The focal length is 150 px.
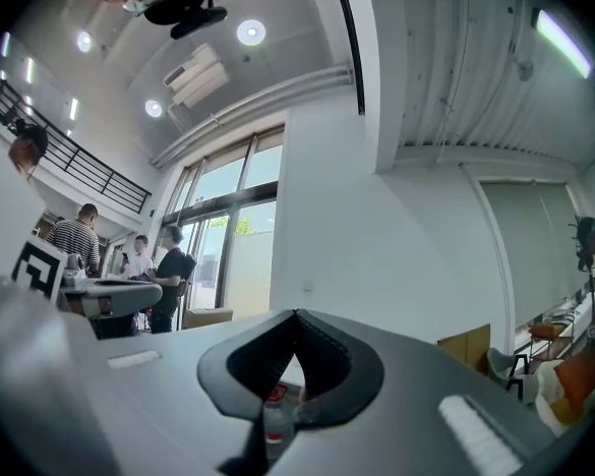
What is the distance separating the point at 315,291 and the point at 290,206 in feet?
3.052

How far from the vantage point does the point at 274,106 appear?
2652 millimetres

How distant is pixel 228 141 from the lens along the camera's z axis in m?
3.252

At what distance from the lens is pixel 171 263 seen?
4.820 feet

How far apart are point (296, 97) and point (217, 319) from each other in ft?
12.805

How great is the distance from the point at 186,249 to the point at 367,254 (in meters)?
2.930

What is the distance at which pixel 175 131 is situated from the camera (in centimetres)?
319.3

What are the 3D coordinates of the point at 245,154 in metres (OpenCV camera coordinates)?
(-1.144, -1.843, 3.013)

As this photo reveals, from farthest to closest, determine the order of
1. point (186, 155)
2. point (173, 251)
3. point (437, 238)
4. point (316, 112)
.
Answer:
point (186, 155), point (316, 112), point (173, 251), point (437, 238)

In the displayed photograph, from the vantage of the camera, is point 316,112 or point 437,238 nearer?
point 437,238

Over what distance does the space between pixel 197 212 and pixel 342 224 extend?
8.920 feet

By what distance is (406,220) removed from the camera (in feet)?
3.990

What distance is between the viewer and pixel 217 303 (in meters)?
1.873

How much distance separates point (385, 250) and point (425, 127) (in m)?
1.342

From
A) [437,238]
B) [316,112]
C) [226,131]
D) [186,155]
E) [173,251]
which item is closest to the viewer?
[437,238]

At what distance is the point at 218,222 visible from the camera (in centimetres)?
246.7

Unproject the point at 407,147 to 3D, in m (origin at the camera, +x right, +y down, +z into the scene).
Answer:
(1.196, -0.972, 1.303)

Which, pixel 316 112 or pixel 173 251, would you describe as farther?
pixel 316 112

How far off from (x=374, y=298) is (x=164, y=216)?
187.51 inches

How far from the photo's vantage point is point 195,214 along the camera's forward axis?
2.693m

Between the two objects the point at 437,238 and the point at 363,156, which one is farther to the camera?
the point at 363,156

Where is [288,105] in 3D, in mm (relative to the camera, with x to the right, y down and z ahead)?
(-195, -2795, 2604)

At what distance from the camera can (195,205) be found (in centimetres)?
273.5
